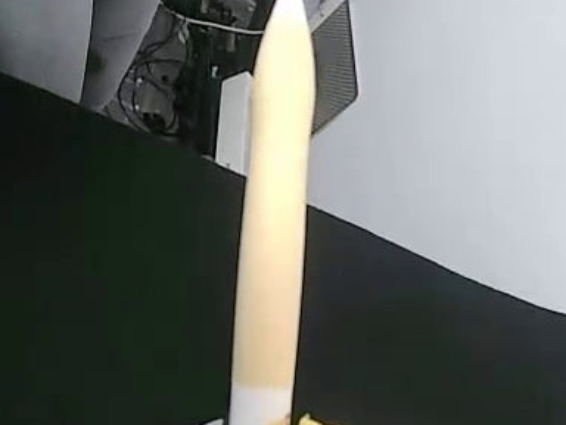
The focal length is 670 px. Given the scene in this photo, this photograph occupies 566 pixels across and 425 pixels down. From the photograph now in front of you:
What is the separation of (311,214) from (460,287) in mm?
162

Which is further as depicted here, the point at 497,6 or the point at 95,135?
the point at 497,6

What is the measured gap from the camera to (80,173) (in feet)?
1.293

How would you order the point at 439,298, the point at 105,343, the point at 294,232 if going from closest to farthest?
the point at 294,232
the point at 105,343
the point at 439,298

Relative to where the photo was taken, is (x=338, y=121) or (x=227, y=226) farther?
(x=338, y=121)

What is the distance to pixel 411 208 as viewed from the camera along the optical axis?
0.815 m

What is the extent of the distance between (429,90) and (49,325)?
632mm

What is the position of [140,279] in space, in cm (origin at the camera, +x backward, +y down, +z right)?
(-39.1, 3.9, -8.4)

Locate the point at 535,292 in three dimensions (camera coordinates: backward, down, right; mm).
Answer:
(-669, 81, 253)

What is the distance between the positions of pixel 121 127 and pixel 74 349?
0.144 metres

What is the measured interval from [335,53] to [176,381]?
737mm

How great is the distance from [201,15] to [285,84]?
36.61 inches

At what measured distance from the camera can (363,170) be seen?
0.902 m

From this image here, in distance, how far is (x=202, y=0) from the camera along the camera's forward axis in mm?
1019

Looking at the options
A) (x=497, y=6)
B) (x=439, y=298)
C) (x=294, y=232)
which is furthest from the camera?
(x=497, y=6)

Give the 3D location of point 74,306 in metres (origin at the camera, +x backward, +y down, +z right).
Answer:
(-0.363, 0.051, -0.114)

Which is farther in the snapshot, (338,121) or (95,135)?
(338,121)

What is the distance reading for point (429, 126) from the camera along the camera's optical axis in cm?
84.0

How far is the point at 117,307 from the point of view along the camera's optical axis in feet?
1.236

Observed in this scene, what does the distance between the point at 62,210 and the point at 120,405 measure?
0.372ft

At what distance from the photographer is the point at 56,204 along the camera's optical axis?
379mm

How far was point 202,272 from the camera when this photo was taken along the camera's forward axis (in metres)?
0.419

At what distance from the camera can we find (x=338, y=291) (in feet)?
1.583
